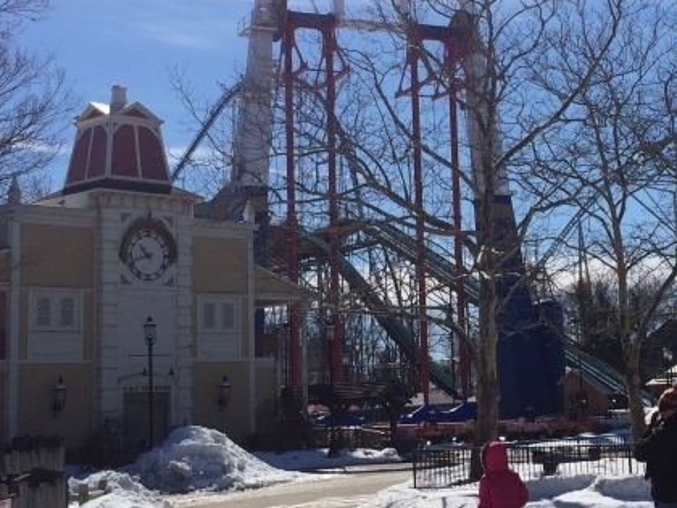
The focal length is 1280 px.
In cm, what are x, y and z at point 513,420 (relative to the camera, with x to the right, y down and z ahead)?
(634, 601, 4635)

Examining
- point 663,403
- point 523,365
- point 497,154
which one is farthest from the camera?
point 523,365

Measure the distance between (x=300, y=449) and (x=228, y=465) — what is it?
958 centimetres

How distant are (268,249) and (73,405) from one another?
39.4 feet

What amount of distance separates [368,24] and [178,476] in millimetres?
14341

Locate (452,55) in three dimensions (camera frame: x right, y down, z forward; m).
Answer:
(2.33, -4.07, 26.06)

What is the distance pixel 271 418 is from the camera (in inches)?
1780

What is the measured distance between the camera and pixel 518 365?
4973cm

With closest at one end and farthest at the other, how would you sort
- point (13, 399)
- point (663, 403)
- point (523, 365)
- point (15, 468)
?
1. point (663, 403)
2. point (15, 468)
3. point (13, 399)
4. point (523, 365)

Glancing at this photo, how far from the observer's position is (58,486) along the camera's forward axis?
10495mm

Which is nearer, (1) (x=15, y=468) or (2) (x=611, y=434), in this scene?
(1) (x=15, y=468)

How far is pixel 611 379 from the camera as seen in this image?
2319 inches

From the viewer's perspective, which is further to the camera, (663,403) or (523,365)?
(523,365)

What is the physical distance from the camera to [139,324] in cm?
4316

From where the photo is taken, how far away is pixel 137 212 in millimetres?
43204

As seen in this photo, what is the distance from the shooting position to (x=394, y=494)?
23240 mm

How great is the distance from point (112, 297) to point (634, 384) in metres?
21.4

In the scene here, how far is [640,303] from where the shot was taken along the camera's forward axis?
30425mm

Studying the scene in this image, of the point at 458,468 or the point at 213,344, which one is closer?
the point at 458,468

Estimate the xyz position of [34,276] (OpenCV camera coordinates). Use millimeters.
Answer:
(-9272, 651, 41039)

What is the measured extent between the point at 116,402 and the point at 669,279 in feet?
74.4

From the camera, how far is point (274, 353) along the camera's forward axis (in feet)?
161

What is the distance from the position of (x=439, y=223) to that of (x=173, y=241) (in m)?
21.3
